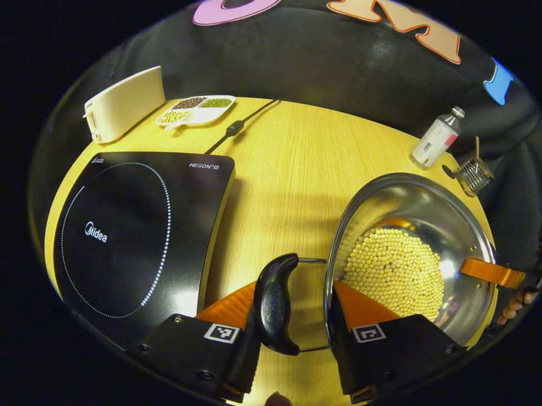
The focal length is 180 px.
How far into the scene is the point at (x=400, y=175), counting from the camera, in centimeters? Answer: 13.9 centimeters
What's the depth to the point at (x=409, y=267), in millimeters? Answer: 159 millimeters
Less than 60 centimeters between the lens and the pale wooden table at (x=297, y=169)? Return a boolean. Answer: true
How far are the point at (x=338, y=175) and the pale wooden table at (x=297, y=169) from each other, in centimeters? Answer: 6.3 centimeters
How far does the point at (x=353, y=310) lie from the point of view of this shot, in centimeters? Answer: 7.8 centimeters
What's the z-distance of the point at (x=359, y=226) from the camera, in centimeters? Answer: 16.7 centimeters
